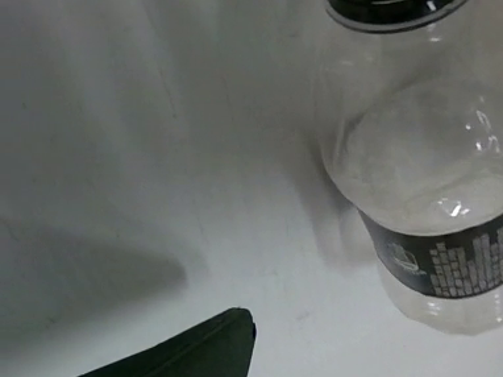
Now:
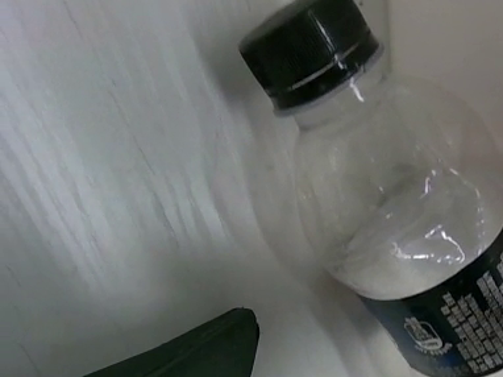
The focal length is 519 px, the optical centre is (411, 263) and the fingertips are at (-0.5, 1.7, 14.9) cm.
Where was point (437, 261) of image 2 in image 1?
[444, 217]
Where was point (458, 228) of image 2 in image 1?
[477, 197]
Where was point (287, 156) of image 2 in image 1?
[318, 26]
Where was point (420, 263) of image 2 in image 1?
[427, 213]
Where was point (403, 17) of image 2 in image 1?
out of view
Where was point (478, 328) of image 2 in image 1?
[456, 270]
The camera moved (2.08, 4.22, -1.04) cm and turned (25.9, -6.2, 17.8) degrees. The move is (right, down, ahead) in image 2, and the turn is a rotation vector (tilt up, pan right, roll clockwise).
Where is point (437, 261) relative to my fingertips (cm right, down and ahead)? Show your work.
Match in image 1: (444, 217)
Lens distortion: small
With the camera's turn undone = (444, 217) rotated by (-25.9, 6.2, -17.8) degrees = (526, 439)
Shift in y = 439 - 261 = 178 px
Pixels from centre = 439 - 263 = 176 px
Depth = (focal length * move down - pixels from centre * move ahead) / shift = (519 * 4.22 - 176 * (-1.04)) / 178 = (2190.18 - (-183.04)) / 178 = 2373.22 / 178 = 13.3 cm
Right of the camera = (x - centre x) * depth / focal length = (437 - 411) * 13.3 / 519 = 0.7 cm
Down from the camera = (y - centre y) * depth / focal length = (261 - 263) * 13.3 / 519 = -0.1 cm
From the fingertips = (right, down, depth) - fingertips = (0.7, -0.1, 13.3) - (-0.5, 1.7, 14.9) = (1.2, -1.8, -1.6) cm
Between the fingers? no
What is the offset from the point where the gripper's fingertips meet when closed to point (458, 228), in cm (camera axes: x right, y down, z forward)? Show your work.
Match in image 1: (477, 197)
Lens distortion: small
With the camera's turn undone = (477, 197) rotated by (-25.9, 6.2, -17.8) degrees = (552, 407)
Shift in y = 407 - 228 = 179 px
Pixels from centre = 407 - 263 = 144 px
Depth = (focal length * move down - pixels from centre * move ahead) / shift = (519 * 4.22 - 144 * (-1.04)) / 179 = (2190.18 - (-149.76)) / 179 = 2339.94 / 179 = 13.1 cm
Right of the camera = (x - centre x) * depth / focal length = (458 - 411) * 13.1 / 519 = 1.2 cm
Down from the camera = (y - centre y) * depth / focal length = (228 - 263) * 13.1 / 519 = -0.9 cm
From the fingertips = (right, down, depth) - fingertips = (1.2, -0.9, 13.1) - (-0.5, 1.7, 14.9) = (1.7, -2.6, -1.8) cm
Between the fingers? no
